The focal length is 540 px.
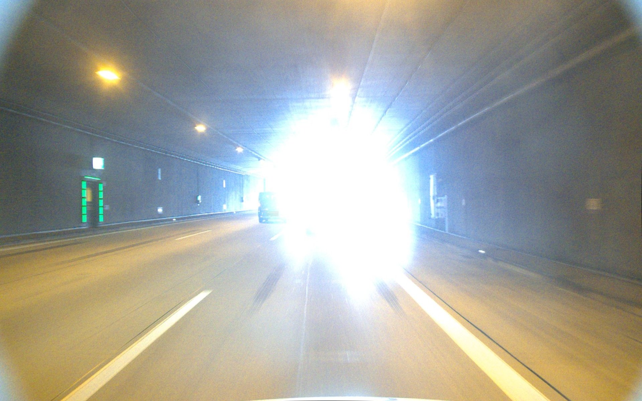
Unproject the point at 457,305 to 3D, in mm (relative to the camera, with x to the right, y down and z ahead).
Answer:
(1959, 1546, 8063)

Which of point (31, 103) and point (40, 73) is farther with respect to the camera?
point (31, 103)

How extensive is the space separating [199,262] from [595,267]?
881 cm

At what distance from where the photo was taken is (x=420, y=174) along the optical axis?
98.5ft

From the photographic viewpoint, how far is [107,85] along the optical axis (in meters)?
16.8

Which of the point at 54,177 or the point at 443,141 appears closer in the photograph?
the point at 54,177

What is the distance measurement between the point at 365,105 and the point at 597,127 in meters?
12.1

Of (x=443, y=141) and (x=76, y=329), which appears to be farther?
(x=443, y=141)

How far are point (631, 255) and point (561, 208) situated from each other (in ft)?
9.21

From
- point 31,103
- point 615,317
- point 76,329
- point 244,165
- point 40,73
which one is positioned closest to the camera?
point 76,329

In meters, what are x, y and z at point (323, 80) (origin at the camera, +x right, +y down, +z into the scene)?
(-0.10, -3.52, 17.04)

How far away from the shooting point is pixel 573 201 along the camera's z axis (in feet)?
38.0

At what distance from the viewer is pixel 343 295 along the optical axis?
900 cm

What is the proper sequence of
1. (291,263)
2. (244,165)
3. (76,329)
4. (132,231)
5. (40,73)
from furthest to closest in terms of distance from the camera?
(244,165) → (132,231) → (40,73) → (291,263) → (76,329)

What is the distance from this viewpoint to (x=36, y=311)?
7.34 meters

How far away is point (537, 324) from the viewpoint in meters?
6.88

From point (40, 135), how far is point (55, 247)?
579cm

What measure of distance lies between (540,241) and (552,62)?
4113 millimetres

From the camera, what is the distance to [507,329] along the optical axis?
663 cm

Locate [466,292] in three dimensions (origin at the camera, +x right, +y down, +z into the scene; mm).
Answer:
(2396, 1560, 9242)

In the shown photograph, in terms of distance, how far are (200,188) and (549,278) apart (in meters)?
38.1

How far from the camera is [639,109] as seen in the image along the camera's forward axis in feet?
29.9

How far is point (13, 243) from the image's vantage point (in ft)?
55.3
